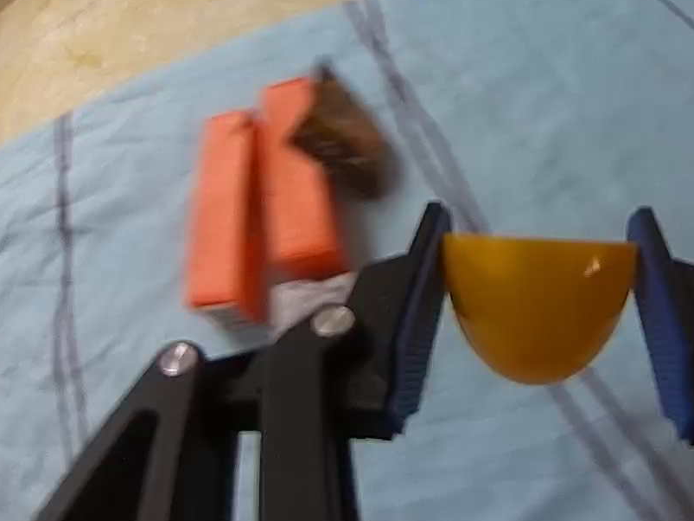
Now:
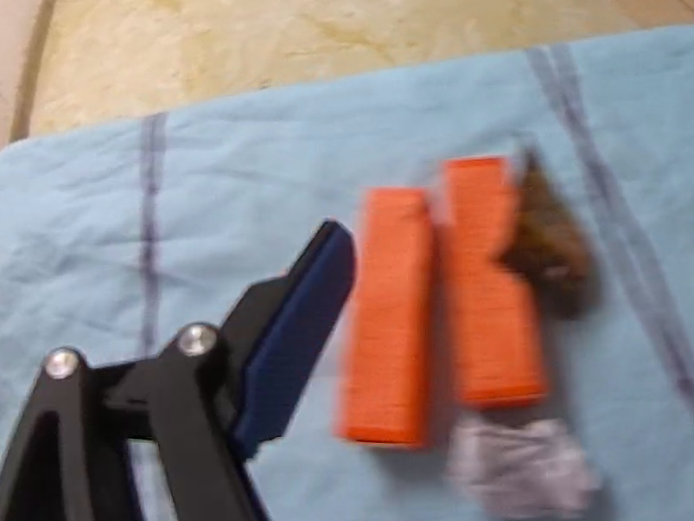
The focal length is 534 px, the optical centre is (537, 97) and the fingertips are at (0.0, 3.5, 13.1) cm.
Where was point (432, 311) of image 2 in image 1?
[255, 202]
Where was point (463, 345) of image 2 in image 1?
[275, 221]
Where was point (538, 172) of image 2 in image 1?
[336, 82]
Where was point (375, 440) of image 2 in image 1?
[210, 303]
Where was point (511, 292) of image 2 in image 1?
[308, 172]
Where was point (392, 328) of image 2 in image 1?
[222, 215]
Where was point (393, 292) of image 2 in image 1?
[222, 189]
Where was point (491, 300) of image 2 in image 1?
[293, 181]
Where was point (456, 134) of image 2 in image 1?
[284, 74]
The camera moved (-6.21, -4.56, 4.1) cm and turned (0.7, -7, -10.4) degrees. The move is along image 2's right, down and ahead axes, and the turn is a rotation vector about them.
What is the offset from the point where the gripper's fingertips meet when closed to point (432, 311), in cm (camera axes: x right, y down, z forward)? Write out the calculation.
In image 1: (255, 202)
Lens distortion: significant, but it mostly cancels in the depth
Without the rotation = (255, 202) rotated by (-0.7, 7, 10.4) degrees = (319, 159)
Disparity in y = 159 − 311 = -152 px
Pixels from centre = 159 − 97 = 62 px
Depth = (focal length × move down − pixels from centre × move ahead) / disparity = (534 × (-4.56) − 62 × 4.1) / (-152) = (-2435.04 − 254.2) / (-152) = -2689.24 / (-152) = 17.7 cm
Right of the camera ≈ -3.8 cm
Down from the camera ≈ 7.6 cm
From the fingertips = (right, down, depth) − fingertips = (-3.8, 7.6, 17.7) − (0.0, 3.5, 13.1) = (-3.8, 4.1, 4.6) cm
If I closed now, would that point be between the fingertips? no
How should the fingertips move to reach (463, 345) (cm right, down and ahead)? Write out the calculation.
In image 1: (275, 221)
Lens distortion: too large to triangulate
Estimated depth ≈ 15.3 cm
Right of the camera ≈ -2.3 cm
Down from the camera ≈ 7.7 cm
From the fingertips = (right, down, depth) − fingertips = (-2.3, 7.7, 15.3) − (0.0, 3.5, 13.1) = (-2.3, 4.2, 2.2) cm
If I closed now, would that point be between the fingertips? no
